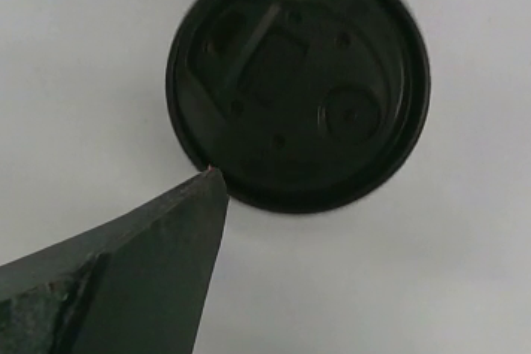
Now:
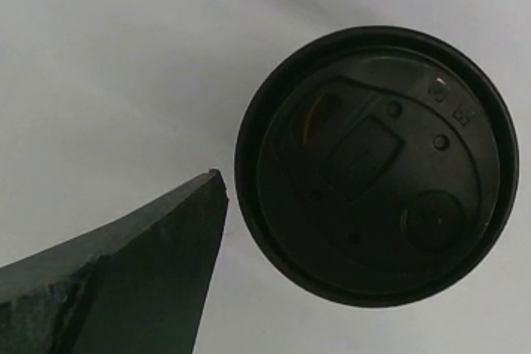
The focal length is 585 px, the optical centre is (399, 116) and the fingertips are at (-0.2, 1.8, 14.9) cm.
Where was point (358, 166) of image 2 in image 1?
[269, 75]
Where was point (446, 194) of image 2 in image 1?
[356, 89]
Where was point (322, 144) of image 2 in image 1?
[234, 60]
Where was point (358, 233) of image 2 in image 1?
[281, 135]
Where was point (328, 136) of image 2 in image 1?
[239, 52]
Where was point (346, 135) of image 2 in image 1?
[255, 48]
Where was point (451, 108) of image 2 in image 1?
[345, 5]
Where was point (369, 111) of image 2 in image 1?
[271, 22]
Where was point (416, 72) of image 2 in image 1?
out of view
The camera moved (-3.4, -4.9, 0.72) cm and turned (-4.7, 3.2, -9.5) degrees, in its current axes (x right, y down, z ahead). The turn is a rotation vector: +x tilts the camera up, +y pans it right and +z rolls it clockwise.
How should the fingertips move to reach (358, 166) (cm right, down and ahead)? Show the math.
Match in image 1: (269, 75)
Lens distortion: small
Corrected for the turn = (269, 75) rotated by (4.7, -3.2, 9.5) degrees = (246, 1)
Disparity in y = 1 - 166 = -165 px
Pixels from centre = 1 - 116 = -115 px
Depth = (focal length * move down - pixels from centre * move ahead) / disparity = (585 * (-4.9) - (-115) * 0.72) / (-165) = (-2866.5 - (-82.8)) / (-165) = -2783.7 / (-165) = 16.9 cm
Right of the camera = (x - centre x) * depth / focal length = (358 - 399) * 16.9 / 585 = -1.2 cm
Down from the camera = (y - centre y) * depth / focal length = (166 - 116) * 16.9 / 585 = 1.4 cm
Offset = (right, down, depth) - fingertips = (-1.2, 1.4, 16.9) - (-0.2, 1.8, 14.9) = (-1.0, -0.4, 2.0) cm
Between the fingers? no
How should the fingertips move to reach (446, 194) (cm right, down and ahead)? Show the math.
Match in image 1: (356, 89)
Lens distortion: small
Corrected for the turn = (356, 89) rotated by (4.7, -3.2, 9.5) degrees = (332, 31)
Disparity in y = 31 - 194 = -163 px
Pixels from centre = 31 - 116 = -85 px
Depth = (focal length * move down - pixels from centre * move ahead) / disparity = (585 * (-4.9) - (-85) * 0.72) / (-163) = (-2866.5 - (-61.2)) / (-163) = -2805.3 / (-163) = 17.2 cm
Right of the camera = (x - centre x) * depth / focal length = (446 - 399) * 17.2 / 585 = 1.4 cm
Down from the camera = (y - centre y) * depth / focal length = (194 - 116) * 17.2 / 585 = 2.3 cm
Offset = (right, down, depth) - fingertips = (1.4, 2.3, 17.2) - (-0.2, 1.8, 14.9) = (1.6, 0.5, 2.3) cm
Between the fingers? no
